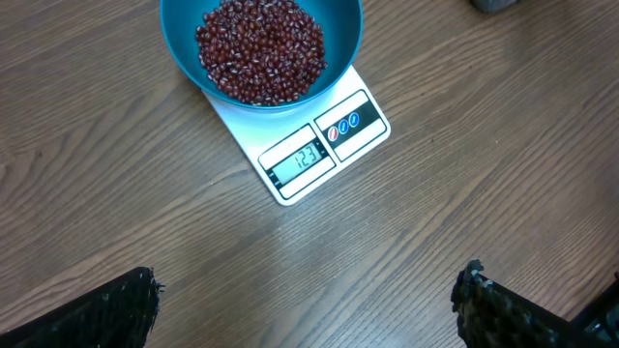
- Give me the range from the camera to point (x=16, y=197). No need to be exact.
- 31 cm
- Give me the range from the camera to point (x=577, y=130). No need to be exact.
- 41 cm
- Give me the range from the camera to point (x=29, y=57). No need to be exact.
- 33 cm
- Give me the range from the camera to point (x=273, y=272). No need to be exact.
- 33 cm
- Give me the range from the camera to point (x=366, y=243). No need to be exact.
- 35 cm
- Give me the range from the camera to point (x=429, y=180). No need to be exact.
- 37 cm
